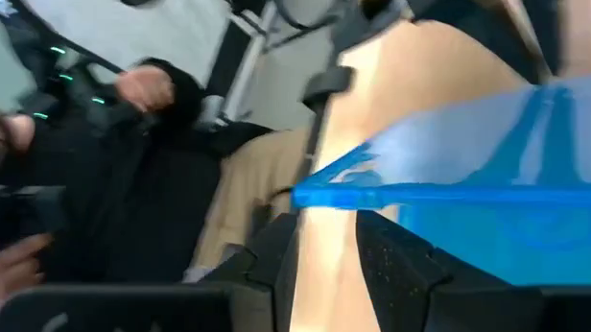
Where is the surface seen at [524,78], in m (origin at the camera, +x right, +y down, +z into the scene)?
(0.121, -0.047, 0.163)

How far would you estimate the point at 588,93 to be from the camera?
0.508 feet

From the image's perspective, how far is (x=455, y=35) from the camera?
0.229 metres

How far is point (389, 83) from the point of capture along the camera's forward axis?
25.3 centimetres

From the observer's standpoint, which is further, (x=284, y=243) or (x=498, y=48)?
(x=498, y=48)

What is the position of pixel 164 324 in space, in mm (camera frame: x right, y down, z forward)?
(-16, 19, 37)

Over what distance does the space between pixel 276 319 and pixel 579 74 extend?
201 millimetres

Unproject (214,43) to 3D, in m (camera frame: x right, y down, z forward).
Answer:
(-0.557, -0.842, 2.162)

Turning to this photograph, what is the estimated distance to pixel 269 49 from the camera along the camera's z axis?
86.76 inches

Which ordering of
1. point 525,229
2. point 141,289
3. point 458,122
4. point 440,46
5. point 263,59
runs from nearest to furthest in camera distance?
point 141,289 → point 525,229 → point 458,122 → point 440,46 → point 263,59

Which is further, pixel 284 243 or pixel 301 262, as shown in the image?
pixel 301 262

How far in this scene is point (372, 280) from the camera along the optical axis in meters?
0.090

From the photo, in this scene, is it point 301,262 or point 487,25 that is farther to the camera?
point 301,262

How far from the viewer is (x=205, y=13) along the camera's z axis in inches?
82.70

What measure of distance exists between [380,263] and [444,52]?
202 millimetres

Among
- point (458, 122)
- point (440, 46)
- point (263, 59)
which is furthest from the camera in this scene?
point (263, 59)

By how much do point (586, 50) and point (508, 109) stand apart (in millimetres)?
50

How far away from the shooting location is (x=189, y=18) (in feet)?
6.628

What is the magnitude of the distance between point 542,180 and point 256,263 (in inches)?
5.81

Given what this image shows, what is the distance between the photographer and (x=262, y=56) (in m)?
2.228

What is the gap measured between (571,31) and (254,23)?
2520 mm

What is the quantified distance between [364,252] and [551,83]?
0.156 m

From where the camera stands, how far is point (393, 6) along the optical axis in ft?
0.614
